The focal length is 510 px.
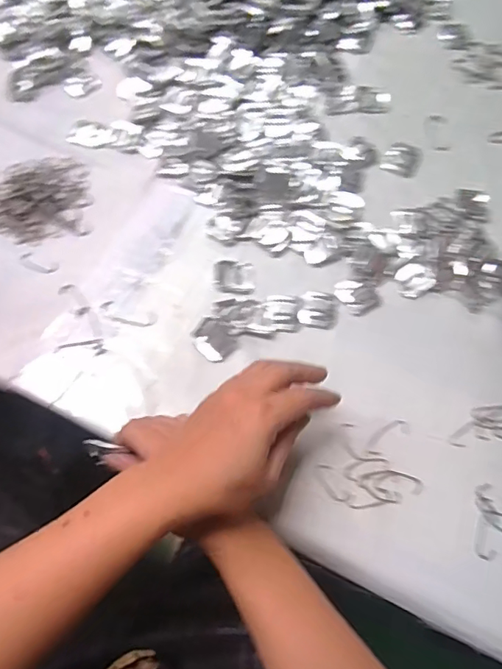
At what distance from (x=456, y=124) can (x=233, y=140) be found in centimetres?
24.1

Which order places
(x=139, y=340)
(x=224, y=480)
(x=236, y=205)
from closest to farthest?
1. (x=224, y=480)
2. (x=139, y=340)
3. (x=236, y=205)

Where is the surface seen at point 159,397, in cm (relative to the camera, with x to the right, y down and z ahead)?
(-8.0, 5.6, 43.2)

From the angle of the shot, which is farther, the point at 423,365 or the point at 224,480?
the point at 423,365

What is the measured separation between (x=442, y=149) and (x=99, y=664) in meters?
0.592

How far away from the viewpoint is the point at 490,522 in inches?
15.84

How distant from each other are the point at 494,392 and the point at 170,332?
289 millimetres

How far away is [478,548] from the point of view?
396mm

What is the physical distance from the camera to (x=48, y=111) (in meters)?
0.557

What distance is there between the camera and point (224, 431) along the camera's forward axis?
0.993 ft

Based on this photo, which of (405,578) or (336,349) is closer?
(405,578)

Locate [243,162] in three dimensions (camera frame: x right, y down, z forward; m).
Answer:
(-0.008, -0.167, 0.519)

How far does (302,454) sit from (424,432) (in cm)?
10.5

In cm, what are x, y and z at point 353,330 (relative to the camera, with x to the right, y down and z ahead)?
(9.3, -0.2, 46.9)

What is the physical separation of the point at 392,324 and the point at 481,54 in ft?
1.176

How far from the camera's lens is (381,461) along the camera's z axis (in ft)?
1.374

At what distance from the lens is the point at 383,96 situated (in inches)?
22.80

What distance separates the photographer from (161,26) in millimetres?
575

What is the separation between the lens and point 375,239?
0.497 meters

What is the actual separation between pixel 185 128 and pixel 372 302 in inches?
10.36

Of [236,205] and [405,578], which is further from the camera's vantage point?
[236,205]

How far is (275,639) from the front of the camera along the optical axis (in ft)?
1.034

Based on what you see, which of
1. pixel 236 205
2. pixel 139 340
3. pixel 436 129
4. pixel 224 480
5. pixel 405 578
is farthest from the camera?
pixel 436 129
